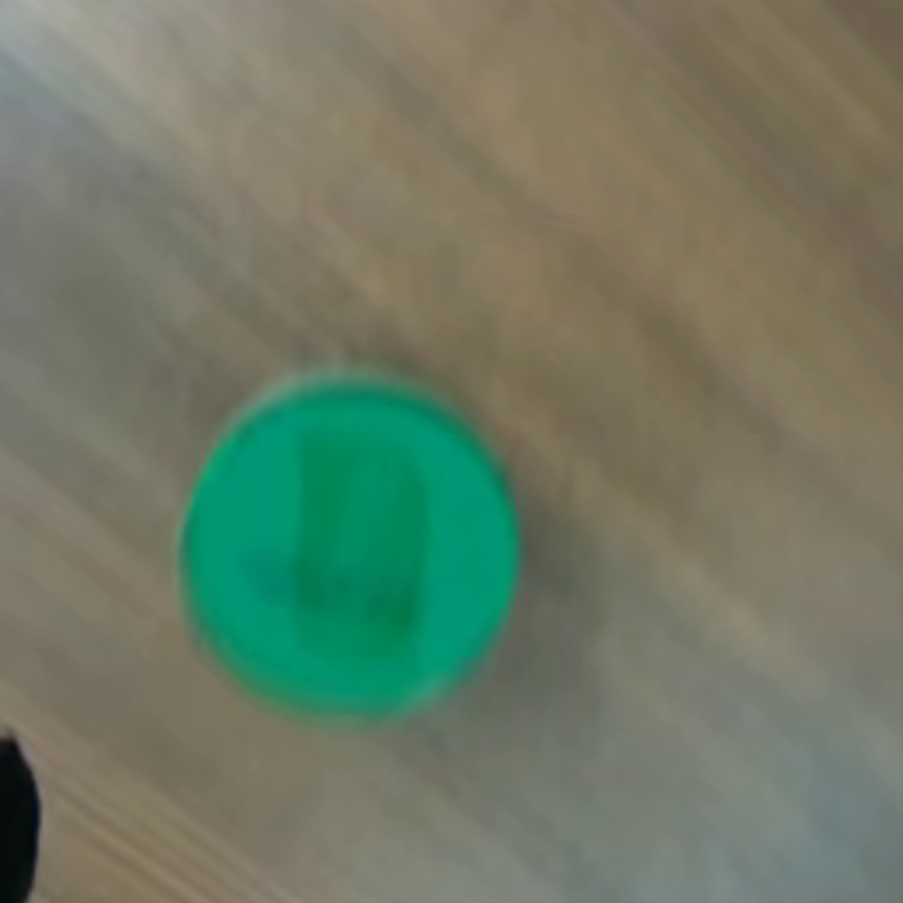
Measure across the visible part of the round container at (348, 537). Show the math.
Actual span ≈ 8.3 cm
Opposite edges: (194, 493), (510, 598)
Span in pixels = sqrt((510 - 194)^2 + (598 - 493)^2) = 333 px
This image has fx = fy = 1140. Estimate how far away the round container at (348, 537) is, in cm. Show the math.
Depth = focal length * actual span / span in pixels = 1140 * 8.3 / 333 = 28.4 cm
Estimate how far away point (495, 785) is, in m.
0.318
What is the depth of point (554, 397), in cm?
31.3
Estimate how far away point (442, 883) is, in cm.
31.7
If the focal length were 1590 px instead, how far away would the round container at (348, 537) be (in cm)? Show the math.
Depth = focal length * actual span / span in pixels = 1590 * 8.3 / 333 = 39.6 cm
